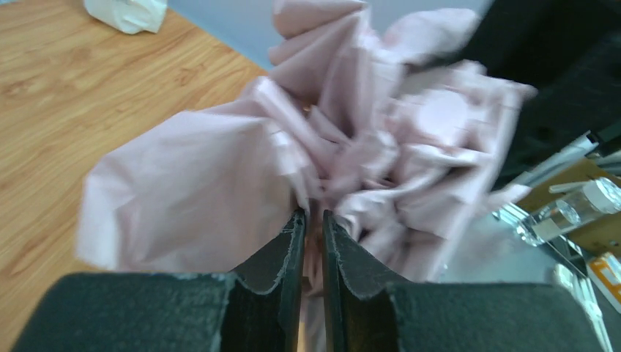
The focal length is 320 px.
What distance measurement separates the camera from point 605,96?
0.379 ft

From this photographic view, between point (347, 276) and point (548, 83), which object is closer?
point (347, 276)

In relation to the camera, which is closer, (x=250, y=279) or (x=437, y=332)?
(x=437, y=332)

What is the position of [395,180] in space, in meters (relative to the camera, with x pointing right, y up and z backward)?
(0.030, 0.000, -0.119)

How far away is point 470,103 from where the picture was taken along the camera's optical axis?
4.53 inches

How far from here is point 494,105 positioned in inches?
4.41

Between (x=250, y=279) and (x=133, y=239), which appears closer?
(x=250, y=279)

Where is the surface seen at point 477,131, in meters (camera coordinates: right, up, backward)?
(0.056, 0.017, -0.110)

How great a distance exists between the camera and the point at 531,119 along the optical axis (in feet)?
0.438

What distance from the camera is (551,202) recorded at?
2.339 ft

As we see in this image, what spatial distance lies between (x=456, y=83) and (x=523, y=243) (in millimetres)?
785

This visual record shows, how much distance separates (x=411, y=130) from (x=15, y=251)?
0.425 metres

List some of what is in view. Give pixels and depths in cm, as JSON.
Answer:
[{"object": "pink fabric", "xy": [220, 169], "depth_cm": 14.5}]

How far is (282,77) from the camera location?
163 millimetres

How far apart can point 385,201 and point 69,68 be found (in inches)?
22.85

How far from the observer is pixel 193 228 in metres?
0.158

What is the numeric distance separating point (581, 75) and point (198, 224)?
0.570 feet

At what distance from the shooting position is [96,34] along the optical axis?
54.7 cm
